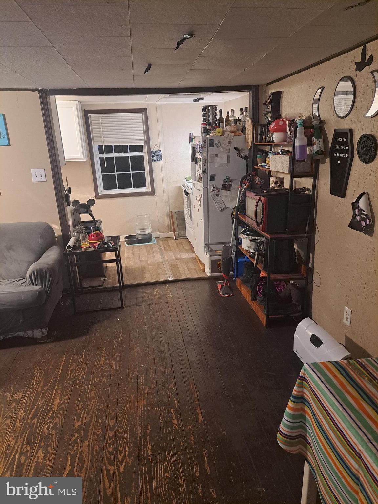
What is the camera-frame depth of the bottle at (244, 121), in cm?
380.2
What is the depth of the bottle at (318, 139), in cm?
240.1
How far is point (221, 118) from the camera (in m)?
3.831
